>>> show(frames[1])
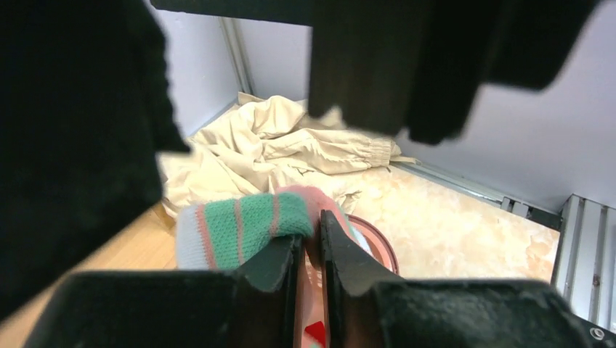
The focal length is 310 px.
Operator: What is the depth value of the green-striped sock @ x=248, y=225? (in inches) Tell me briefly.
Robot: 4.4 inches or so.
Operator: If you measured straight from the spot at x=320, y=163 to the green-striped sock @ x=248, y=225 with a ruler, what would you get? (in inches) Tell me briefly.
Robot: About 19.0 inches apart.
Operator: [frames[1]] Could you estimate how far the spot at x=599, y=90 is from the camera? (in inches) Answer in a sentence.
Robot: That's 16.3 inches.
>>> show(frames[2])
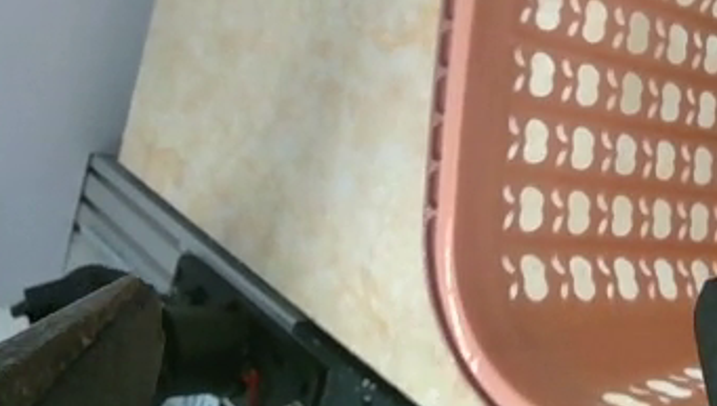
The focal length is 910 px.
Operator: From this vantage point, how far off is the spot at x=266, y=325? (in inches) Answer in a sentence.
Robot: It's about 25.4 inches away.
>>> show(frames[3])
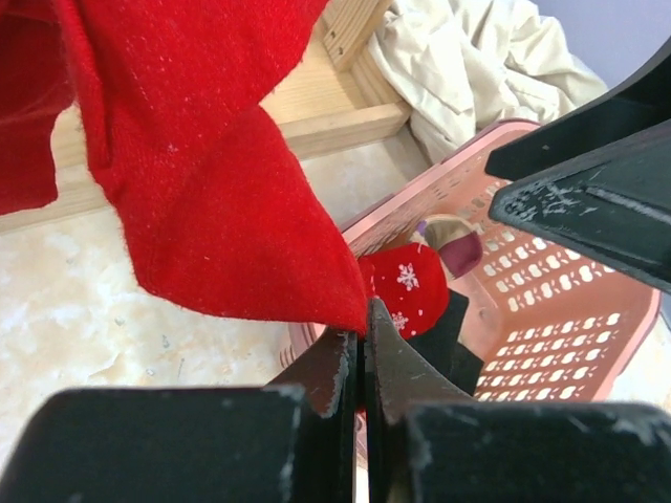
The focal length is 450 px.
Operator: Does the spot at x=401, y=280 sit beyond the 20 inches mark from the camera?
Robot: no
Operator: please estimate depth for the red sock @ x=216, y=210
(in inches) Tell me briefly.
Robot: Estimated at 3.6 inches.
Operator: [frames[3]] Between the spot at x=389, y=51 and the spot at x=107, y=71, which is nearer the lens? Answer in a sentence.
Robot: Pretty sure it's the spot at x=107, y=71.
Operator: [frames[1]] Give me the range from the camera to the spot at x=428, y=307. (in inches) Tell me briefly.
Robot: About 1.2 inches from the camera.
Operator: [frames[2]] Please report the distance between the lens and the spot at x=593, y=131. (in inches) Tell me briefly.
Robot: 12.2 inches, roughly.
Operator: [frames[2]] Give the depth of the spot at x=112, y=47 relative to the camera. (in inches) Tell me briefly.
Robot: 34.1 inches, roughly.
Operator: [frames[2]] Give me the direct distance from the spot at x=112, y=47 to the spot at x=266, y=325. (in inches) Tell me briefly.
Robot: Looks like 14.1 inches.
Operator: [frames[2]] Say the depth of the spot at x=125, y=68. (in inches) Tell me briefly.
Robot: Depth: 34.7 inches.
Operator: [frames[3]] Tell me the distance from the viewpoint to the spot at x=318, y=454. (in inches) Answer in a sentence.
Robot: The spot at x=318, y=454 sits about 1.7 inches away.
